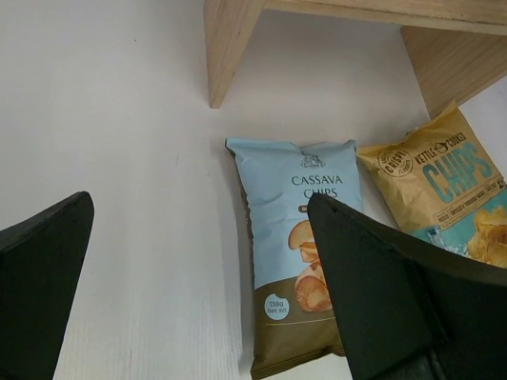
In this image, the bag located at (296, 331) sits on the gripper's right.
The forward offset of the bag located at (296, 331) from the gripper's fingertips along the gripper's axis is 0.03m.
